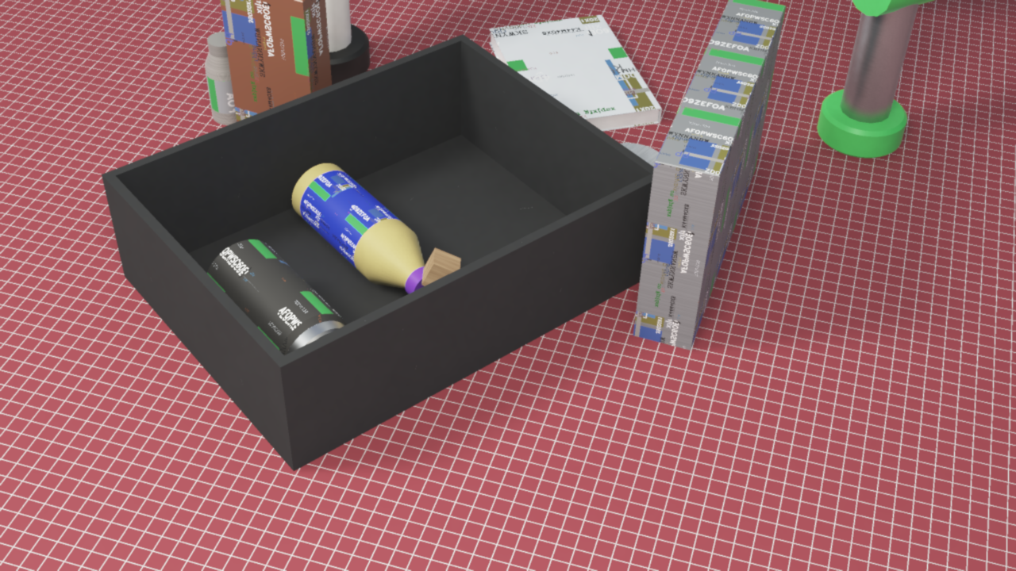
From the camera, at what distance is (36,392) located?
3.664 ft

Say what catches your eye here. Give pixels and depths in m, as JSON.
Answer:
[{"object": "box", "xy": [706, 172], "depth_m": 1.047}, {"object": "bottle", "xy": [359, 228], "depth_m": 1.200}]

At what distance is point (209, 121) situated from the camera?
142.2 centimetres

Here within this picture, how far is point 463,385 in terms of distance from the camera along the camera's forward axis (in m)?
1.14

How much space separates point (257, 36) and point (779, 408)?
61.9cm

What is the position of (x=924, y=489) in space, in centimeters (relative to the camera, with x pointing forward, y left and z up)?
(106.1, -33.8, -16.6)

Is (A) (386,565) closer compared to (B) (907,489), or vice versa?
(A) (386,565)

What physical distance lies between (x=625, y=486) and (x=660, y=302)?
0.18m

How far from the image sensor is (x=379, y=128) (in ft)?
4.35

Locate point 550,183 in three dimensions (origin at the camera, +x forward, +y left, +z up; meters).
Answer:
(1.310, -0.043, 0.102)

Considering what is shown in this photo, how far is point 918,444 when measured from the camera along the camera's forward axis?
3.602 ft

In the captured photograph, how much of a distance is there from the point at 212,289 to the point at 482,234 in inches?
12.87

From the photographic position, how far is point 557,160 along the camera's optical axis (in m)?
1.28

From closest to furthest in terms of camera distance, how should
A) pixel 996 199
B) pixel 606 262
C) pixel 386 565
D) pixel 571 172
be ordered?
pixel 386 565 < pixel 606 262 < pixel 571 172 < pixel 996 199

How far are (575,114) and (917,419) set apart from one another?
416 mm

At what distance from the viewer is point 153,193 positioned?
1187 mm

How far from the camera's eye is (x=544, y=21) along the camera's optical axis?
1598 millimetres

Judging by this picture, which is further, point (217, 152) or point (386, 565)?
point (217, 152)
